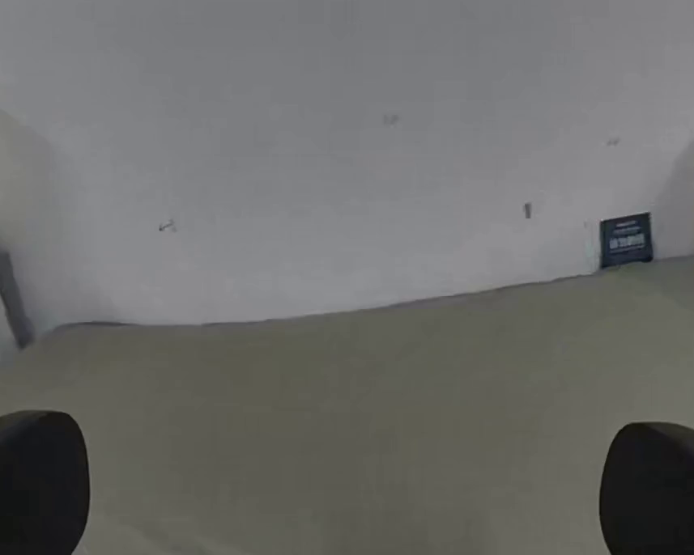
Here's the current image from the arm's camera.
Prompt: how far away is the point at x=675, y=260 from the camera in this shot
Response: It's about 1063 mm away.

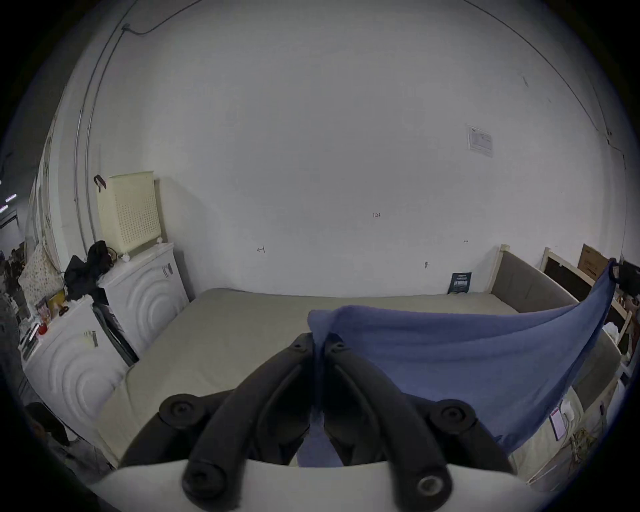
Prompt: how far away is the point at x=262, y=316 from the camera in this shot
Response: It's about 897 mm away.

